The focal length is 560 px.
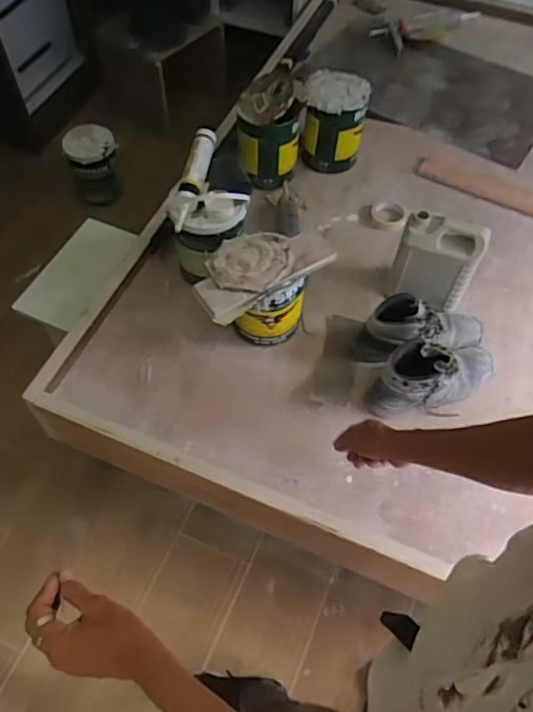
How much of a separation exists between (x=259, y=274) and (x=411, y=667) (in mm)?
832

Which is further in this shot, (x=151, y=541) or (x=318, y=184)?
(x=318, y=184)

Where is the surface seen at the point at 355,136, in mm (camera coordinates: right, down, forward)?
(260, -644, 1711)

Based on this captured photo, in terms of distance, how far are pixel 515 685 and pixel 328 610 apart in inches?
47.11

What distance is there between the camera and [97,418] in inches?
45.93

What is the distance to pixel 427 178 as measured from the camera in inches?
70.21

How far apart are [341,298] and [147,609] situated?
911 millimetres

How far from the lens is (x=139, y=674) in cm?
47.7

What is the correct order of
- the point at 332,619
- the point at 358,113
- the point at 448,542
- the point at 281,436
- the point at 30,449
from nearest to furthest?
the point at 448,542 < the point at 281,436 < the point at 332,619 < the point at 30,449 < the point at 358,113

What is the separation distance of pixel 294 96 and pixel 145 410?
0.972m

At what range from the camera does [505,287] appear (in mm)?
1525

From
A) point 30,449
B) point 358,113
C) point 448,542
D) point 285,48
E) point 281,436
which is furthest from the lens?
point 285,48

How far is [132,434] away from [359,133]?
1.130 m

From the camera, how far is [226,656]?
1.312 meters

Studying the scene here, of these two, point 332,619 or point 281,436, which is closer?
point 281,436

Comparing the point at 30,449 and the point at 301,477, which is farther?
the point at 30,449

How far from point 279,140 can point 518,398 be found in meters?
0.917

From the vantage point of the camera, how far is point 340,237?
5.193ft

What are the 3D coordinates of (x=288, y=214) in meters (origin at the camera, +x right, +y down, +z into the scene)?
(0.062, -0.401, 1.635)

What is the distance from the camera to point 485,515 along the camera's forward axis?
1143 millimetres

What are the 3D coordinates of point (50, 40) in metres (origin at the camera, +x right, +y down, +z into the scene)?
(-0.869, -1.263, 2.305)

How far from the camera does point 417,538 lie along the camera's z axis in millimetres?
1080

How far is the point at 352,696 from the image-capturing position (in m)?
1.229
